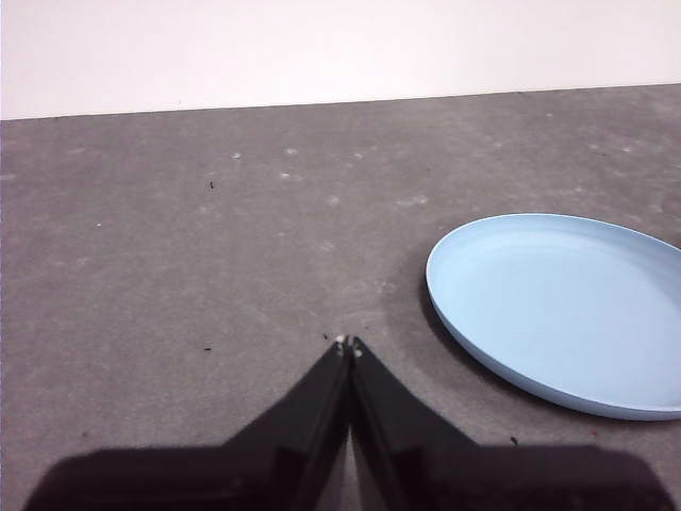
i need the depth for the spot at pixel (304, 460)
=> approx. 7.2 cm
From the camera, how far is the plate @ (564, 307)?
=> approx. 33.2 cm
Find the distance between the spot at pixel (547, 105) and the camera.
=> approx. 75.4 cm
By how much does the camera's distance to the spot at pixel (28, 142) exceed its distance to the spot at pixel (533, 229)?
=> approx. 19.7 cm
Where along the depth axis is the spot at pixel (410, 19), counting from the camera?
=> approx. 72.3 cm
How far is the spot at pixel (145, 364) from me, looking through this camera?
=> approx. 28.5 cm
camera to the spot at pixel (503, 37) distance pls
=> approx. 77.0 cm
